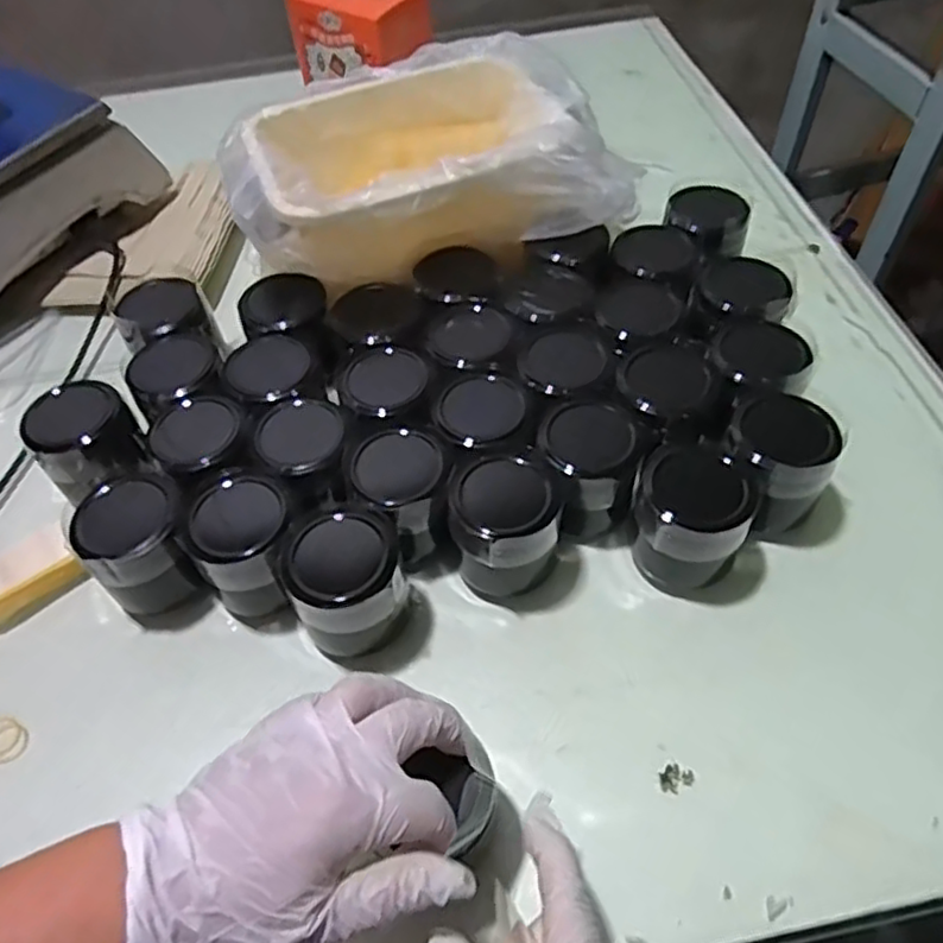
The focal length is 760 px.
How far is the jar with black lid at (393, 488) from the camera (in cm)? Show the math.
Edges: (407, 427), (407, 564)
Real span ≈ 8.7 cm
Apparent span = 564 - 427 = 137 px
Distance = focal length · real span / apparent span = 760 · 8.7 / 137 = 48.3 cm
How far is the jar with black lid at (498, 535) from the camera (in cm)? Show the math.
Edges: (503, 454), (503, 599)
Real span ≈ 8.9 cm
Apparent span = 599 - 454 = 145 px
Distance = focal length · real span / apparent span = 760 · 8.9 / 145 = 46.6 cm
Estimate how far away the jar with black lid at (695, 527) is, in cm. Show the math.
Edges: (682, 442), (682, 594)
Real span ≈ 9.2 cm
Apparent span = 594 - 442 = 152 px
Distance = focal length · real span / apparent span = 760 · 9.2 / 152 = 46.0 cm
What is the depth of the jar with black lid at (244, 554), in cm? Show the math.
Edges: (241, 469), (241, 618)
Real span ≈ 9.1 cm
Apparent span = 618 - 469 = 149 px
Distance = focal length · real span / apparent span = 760 · 9.1 / 149 = 46.4 cm
